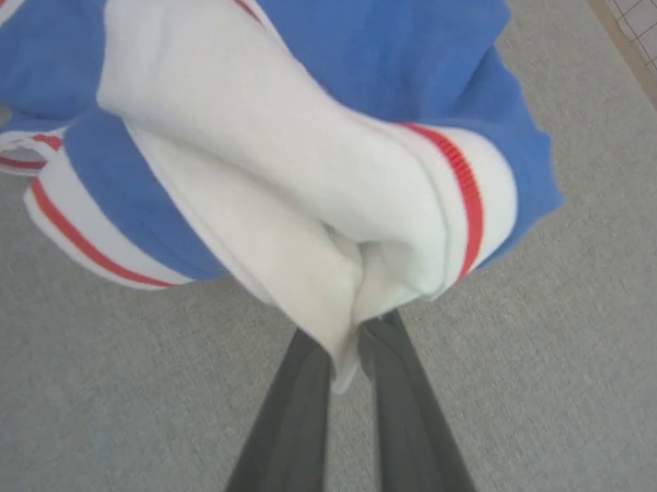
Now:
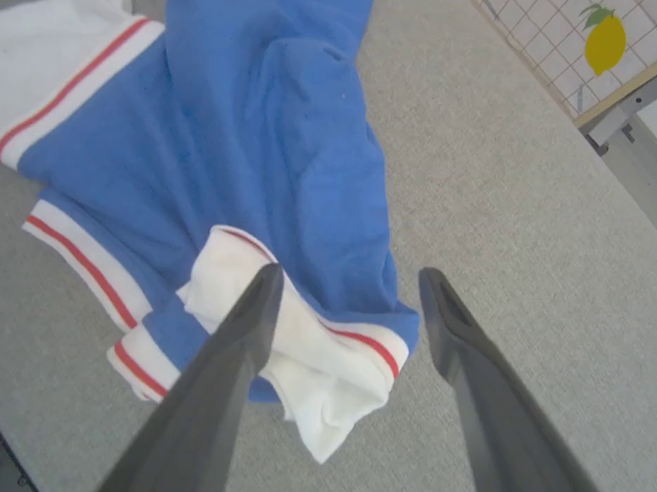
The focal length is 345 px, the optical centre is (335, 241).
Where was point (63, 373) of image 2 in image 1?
[19, 466]
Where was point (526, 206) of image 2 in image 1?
[615, 319]
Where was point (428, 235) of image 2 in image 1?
[470, 357]
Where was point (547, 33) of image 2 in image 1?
out of view
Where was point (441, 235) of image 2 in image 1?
[488, 358]
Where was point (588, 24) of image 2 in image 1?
out of view
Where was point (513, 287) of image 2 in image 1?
[574, 436]
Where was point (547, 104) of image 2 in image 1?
out of view
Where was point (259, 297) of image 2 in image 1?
on the gripper
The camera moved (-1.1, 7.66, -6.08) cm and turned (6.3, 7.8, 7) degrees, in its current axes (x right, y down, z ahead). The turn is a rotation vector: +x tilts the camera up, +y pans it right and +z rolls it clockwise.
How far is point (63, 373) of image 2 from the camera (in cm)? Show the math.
Match in image 1: (19, 466)
Lens distortion: too large to triangulate
Depth ~ 19.0 cm
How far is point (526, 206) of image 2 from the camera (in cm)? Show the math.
Match in image 1: (615, 319)
Lens distortion: small
With the camera's turn undone = (615, 319) rotated by (-6.3, -7.8, -7) degrees = (559, 320)
Parallax in y = 320 - 206 = 114 px
Pixels from centre = 320 - 241 = 79 px
Depth = (focal length * move down - pixels from centre * move ahead) / parallax = (345 * 7.66 - 79 * (-6.08)) / 114 = (2642.7 - (-480.32)) / 114 = 3123.02 / 114 = 27.4 cm
